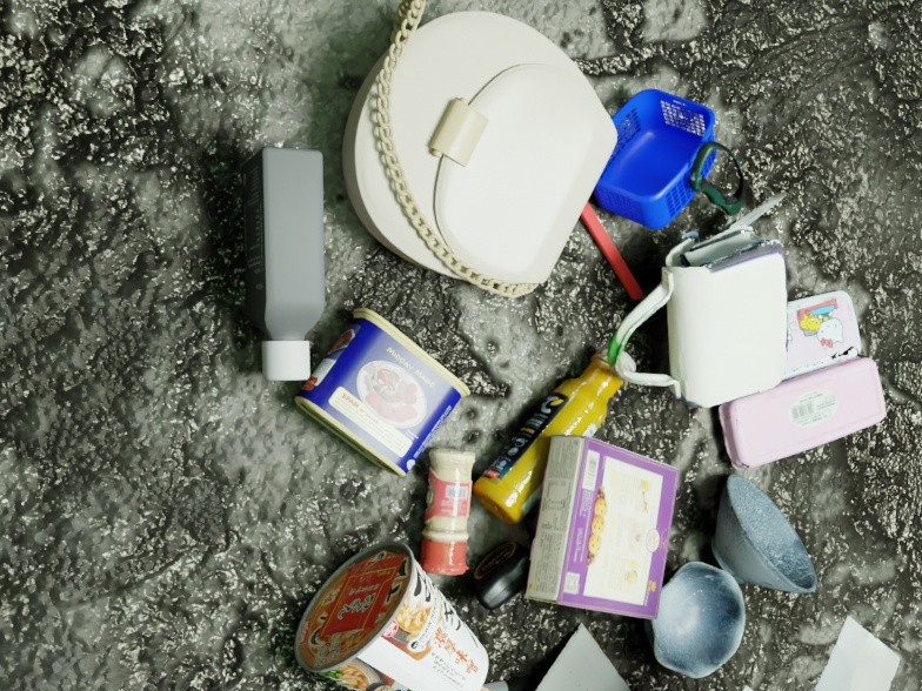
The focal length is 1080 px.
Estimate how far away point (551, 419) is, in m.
0.95
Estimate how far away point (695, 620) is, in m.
1.01
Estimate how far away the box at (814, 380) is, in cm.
110.5
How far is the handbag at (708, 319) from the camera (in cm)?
98.1
